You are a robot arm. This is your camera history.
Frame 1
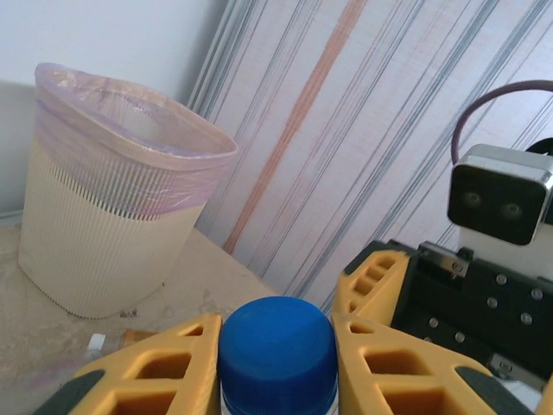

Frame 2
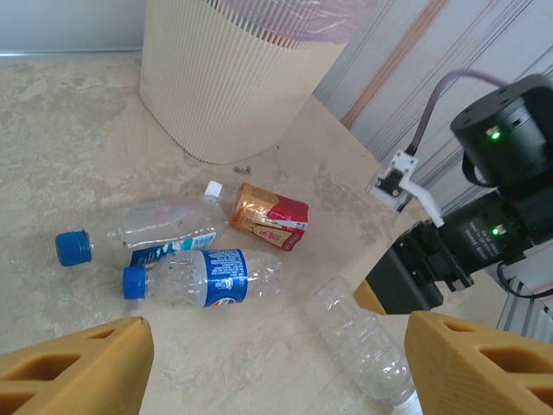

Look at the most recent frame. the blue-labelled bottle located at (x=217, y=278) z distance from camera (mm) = 321
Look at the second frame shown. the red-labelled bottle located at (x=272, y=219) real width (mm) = 56
